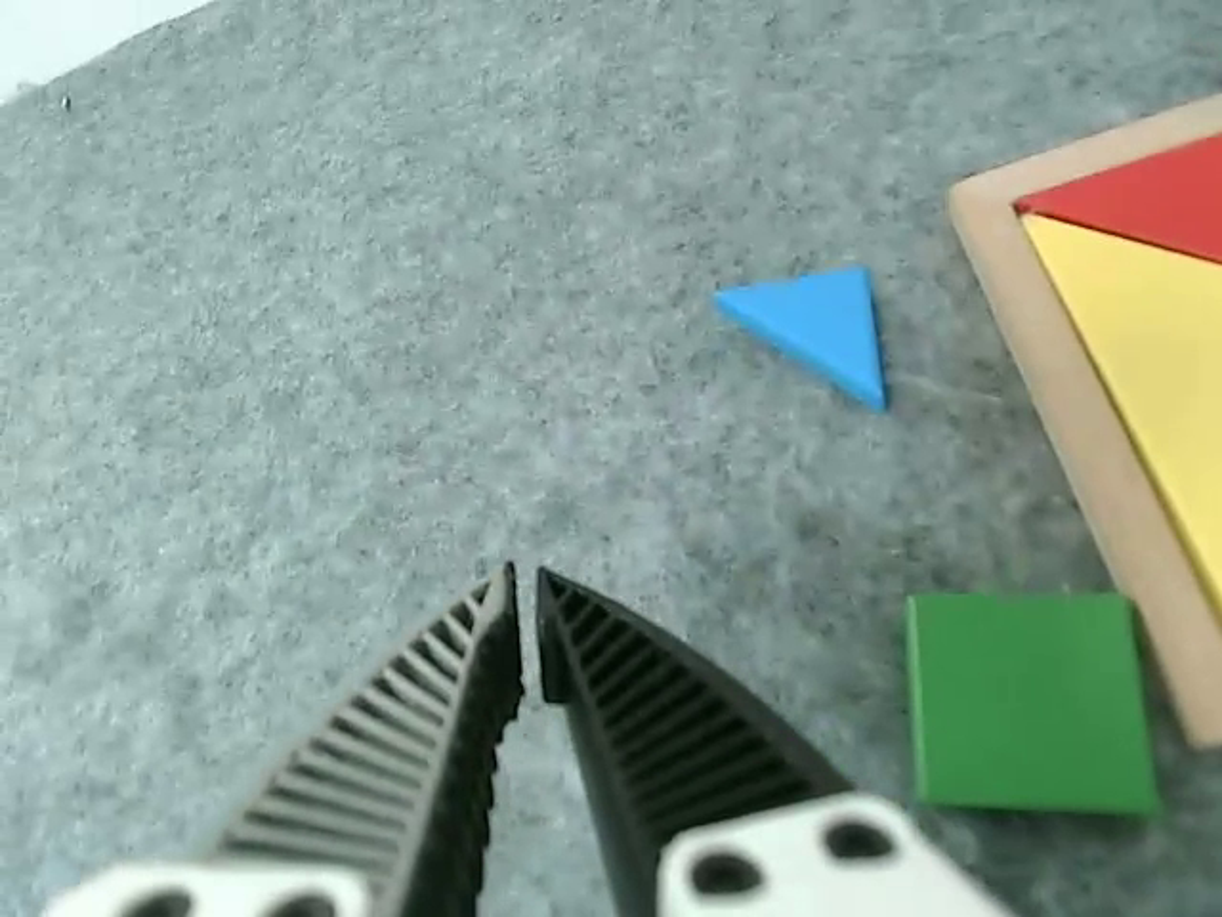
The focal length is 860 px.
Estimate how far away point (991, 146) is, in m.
0.205
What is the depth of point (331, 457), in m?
0.228
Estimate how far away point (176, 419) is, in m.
0.252
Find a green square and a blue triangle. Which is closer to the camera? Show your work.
Green square: pixel (1030, 700), depth ≈ 14.6 cm
Blue triangle: pixel (820, 327), depth ≈ 18.7 cm
Compare the depths: 14.6 < 18.7
Closer: green square
